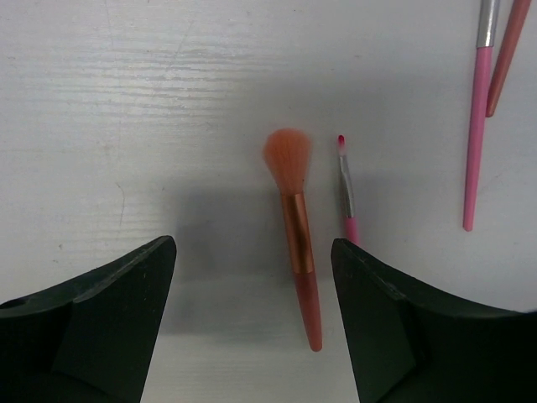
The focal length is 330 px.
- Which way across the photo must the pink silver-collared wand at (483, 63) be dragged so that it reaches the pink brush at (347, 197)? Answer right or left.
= left
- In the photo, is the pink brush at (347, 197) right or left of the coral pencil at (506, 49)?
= left
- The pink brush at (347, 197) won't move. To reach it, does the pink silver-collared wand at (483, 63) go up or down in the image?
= down
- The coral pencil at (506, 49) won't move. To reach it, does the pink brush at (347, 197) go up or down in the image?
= up
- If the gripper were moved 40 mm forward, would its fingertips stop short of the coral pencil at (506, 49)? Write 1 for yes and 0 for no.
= 1
